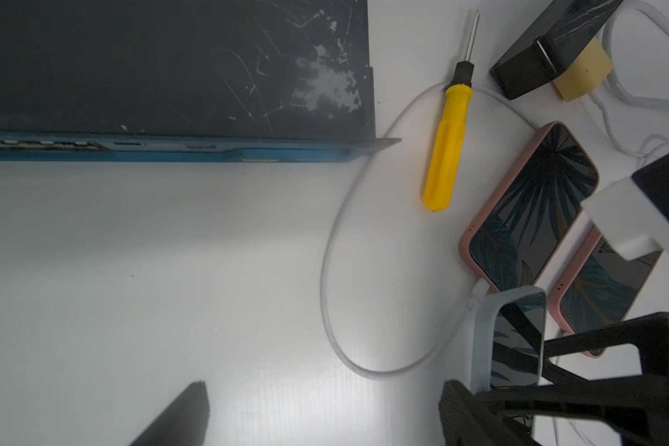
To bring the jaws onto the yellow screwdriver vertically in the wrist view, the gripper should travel 0.07 metres up.
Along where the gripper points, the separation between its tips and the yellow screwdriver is 0.18 metres.
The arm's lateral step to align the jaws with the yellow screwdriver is 0.10 metres to the right.
